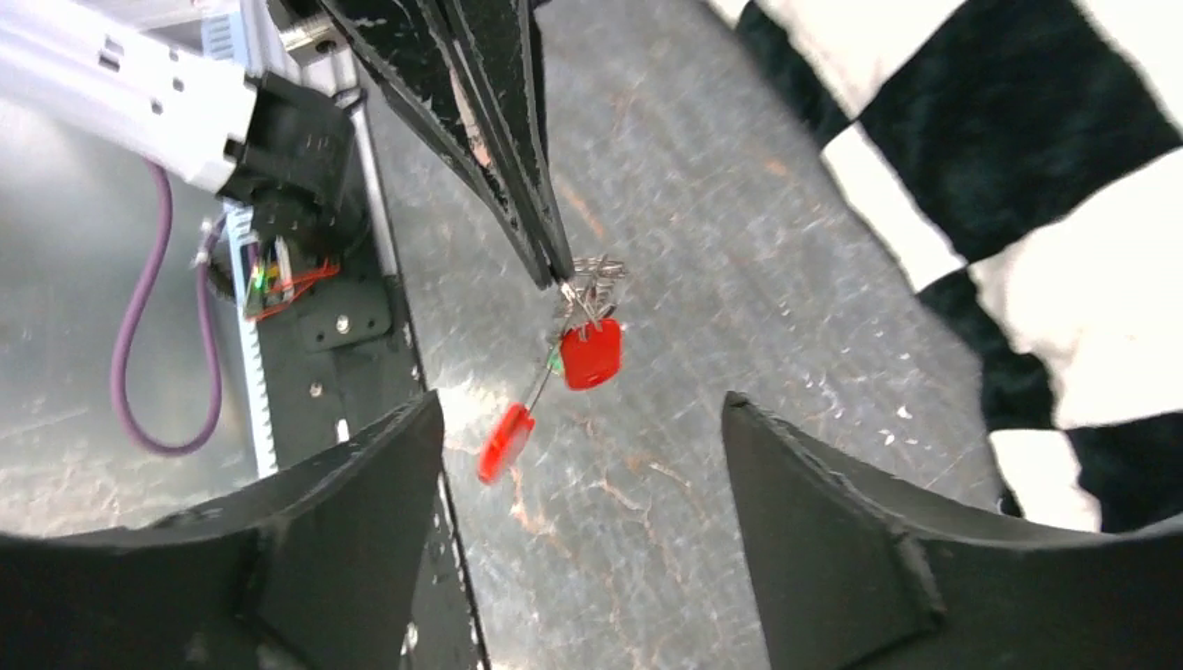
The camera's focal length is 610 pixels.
Question: Before I do anything, I need to know how wide the red-headed key located at (x=592, y=353) is.
Answer: around 0.8 inches

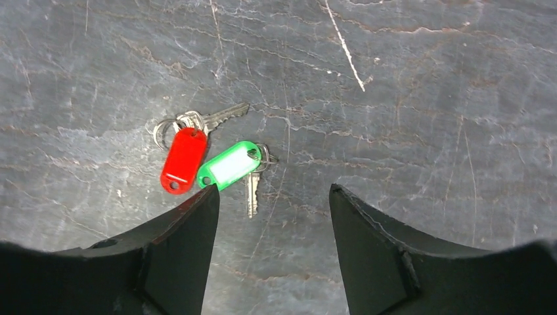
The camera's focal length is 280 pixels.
Question: Before I do anything, I need to know how wide the red tag located at (x=183, y=159) is.
Answer: around 0.9 inches

